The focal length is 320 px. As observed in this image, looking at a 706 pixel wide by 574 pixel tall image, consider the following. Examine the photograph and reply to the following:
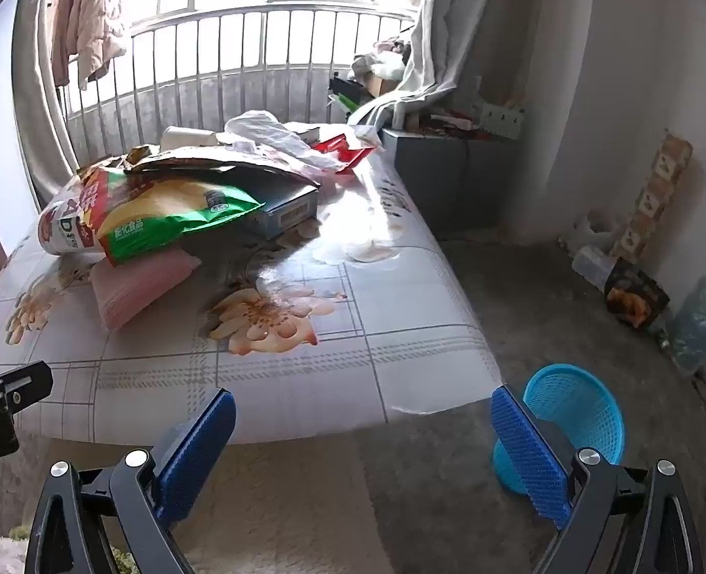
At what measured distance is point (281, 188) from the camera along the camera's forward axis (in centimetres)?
30.8

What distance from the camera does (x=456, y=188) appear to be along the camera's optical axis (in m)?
1.097

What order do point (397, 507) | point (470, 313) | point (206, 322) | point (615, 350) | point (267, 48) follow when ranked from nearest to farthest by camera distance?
point (206, 322) → point (470, 313) → point (397, 507) → point (615, 350) → point (267, 48)

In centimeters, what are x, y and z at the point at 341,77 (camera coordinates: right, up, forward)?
(-7.1, 115.2, 145.6)

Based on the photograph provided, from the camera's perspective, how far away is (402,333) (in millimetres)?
218

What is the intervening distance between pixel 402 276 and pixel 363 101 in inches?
60.82

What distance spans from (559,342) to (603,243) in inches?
28.10

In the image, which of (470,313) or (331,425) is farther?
(470,313)

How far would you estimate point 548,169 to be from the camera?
3.397ft

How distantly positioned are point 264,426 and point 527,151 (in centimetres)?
138.4

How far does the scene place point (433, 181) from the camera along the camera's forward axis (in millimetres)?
1043

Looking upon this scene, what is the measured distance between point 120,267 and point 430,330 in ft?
0.827

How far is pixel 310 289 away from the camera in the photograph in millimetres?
245

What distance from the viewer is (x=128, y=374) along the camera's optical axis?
173mm

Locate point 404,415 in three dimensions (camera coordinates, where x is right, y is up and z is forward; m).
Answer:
(0.030, -0.076, 0.175)

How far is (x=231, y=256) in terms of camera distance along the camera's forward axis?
27.3cm

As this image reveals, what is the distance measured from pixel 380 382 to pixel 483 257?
42.76 inches

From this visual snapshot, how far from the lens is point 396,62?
1.185 metres

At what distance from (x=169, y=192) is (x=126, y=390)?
165 mm

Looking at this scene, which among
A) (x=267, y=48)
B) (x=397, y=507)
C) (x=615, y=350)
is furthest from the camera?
(x=267, y=48)

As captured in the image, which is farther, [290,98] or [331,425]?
[290,98]

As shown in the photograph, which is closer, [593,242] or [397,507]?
[397,507]

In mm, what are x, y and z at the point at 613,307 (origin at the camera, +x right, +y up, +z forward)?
(1030, -63, 940)
